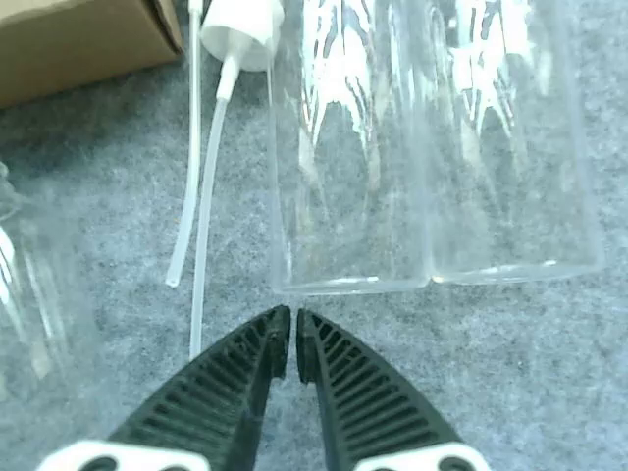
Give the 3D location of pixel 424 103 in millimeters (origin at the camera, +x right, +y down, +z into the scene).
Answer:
(33, -44, 146)

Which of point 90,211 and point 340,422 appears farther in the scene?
point 90,211

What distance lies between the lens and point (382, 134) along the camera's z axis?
0.145 m

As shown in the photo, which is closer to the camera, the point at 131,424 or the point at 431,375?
the point at 131,424

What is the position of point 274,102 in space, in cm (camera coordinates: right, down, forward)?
(-1.7, -4.4, 14.7)

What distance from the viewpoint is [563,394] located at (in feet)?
0.434

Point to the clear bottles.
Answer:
[343, 147]

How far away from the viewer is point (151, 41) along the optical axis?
13.7cm

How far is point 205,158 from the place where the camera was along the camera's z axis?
14.5 cm

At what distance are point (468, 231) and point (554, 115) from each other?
48mm

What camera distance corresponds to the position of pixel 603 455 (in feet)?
0.425

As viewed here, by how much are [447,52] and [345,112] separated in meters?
0.040

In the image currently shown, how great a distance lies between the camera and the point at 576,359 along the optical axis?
0.134 m

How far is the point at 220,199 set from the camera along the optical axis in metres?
0.143

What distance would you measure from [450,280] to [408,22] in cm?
8.8

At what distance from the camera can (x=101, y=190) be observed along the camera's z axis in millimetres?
144
